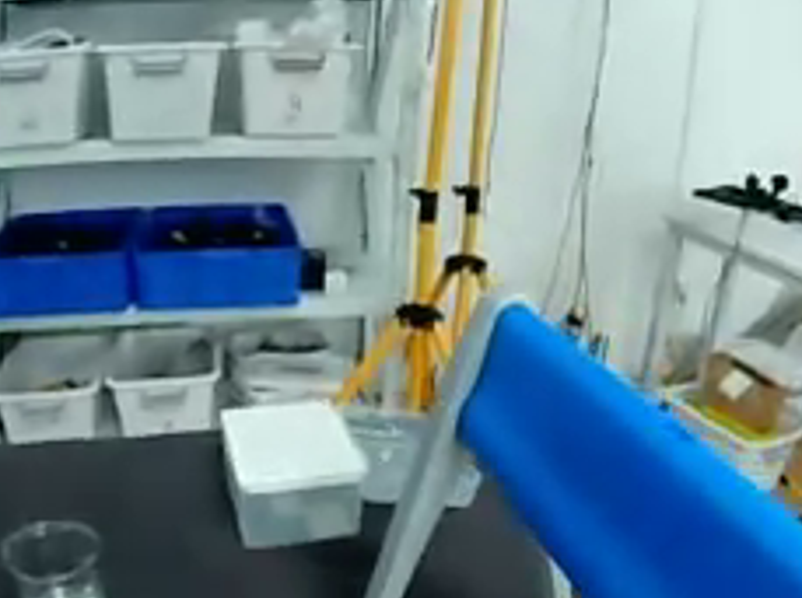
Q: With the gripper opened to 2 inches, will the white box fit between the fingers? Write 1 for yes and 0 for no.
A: 0
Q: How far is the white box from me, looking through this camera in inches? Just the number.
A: 22.8
